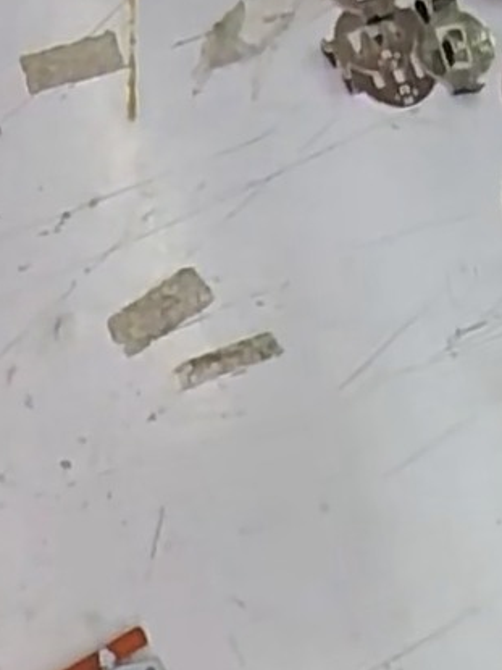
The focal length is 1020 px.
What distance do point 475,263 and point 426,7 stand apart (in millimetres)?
54

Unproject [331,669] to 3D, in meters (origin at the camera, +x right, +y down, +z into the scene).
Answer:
(0.014, 0.056, 0.184)

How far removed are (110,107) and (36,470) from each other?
0.07 m

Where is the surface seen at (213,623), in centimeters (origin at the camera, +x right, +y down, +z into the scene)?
(-0.7, 4.9, 18.4)

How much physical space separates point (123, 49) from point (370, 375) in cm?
8.1

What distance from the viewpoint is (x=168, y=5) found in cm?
20.3

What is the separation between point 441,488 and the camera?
0.19 metres

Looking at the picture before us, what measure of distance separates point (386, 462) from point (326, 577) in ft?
0.07

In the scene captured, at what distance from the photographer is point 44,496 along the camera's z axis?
18.7cm

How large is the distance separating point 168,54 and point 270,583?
103 millimetres

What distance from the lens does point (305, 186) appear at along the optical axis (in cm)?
20.0

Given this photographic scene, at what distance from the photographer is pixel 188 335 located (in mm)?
193

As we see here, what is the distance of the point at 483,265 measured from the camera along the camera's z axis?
0.652 feet

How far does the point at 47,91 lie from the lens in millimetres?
200

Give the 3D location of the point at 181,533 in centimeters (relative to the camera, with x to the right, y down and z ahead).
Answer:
(-1.2, 3.5, 18.7)

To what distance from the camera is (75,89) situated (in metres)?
0.20

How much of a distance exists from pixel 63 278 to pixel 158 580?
57 millimetres

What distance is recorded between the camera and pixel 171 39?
0.20 m
